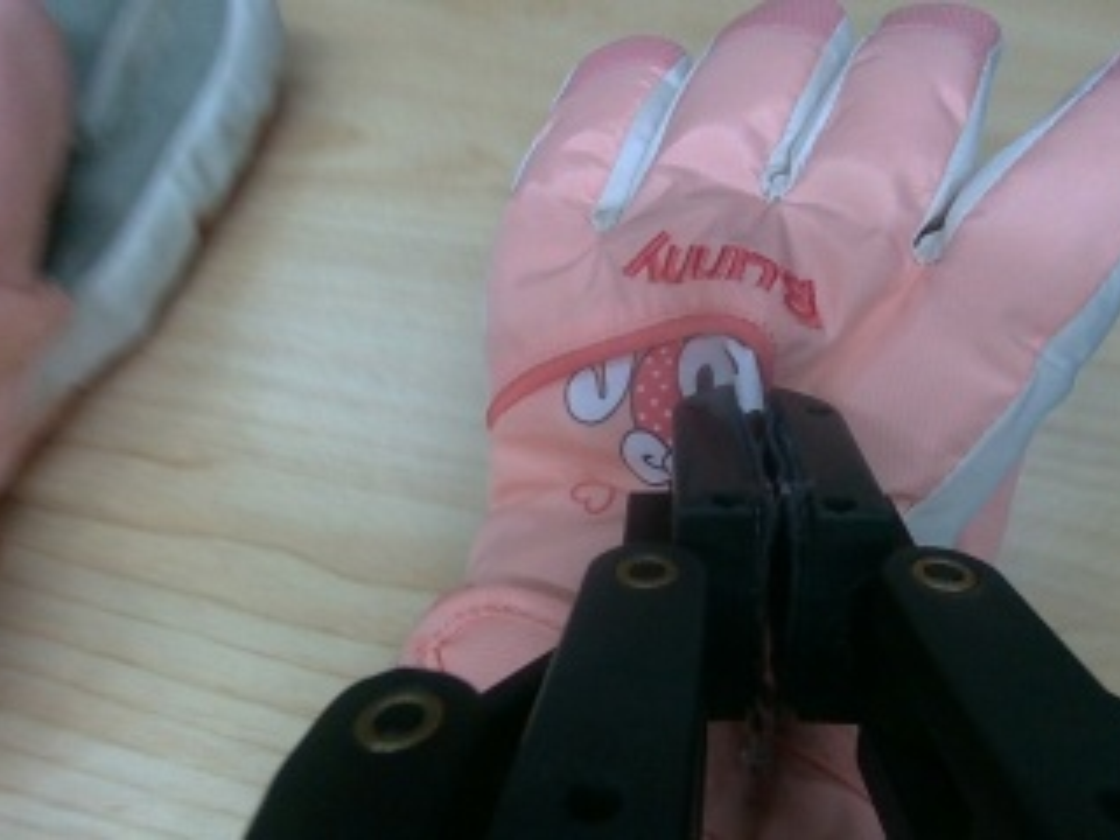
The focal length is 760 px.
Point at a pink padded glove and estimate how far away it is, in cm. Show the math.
Location: (764, 236)
Edges: (492, 296), (1039, 415)
Apparent span = √((1039 - 492)² + (415 - 296)²) = 560 px
Real span ≈ 10.7 cm
Depth = focal length · real span / apparent span = 760 · 10.7 / 560 = 14.5 cm
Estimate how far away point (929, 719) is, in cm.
6.1
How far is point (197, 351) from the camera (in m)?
0.180
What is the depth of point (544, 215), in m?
0.160
